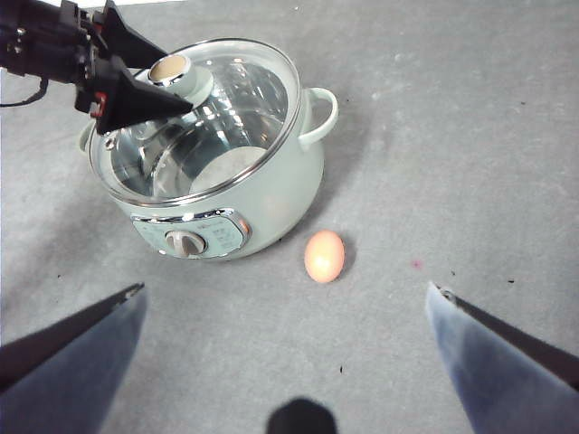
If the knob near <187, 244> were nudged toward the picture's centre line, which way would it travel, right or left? Right.
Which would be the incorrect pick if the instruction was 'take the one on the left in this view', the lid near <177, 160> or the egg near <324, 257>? The egg.
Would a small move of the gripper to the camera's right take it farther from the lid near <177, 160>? Yes.
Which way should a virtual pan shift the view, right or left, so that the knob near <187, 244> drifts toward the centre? Left.
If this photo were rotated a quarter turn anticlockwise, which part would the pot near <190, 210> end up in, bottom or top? Bottom.
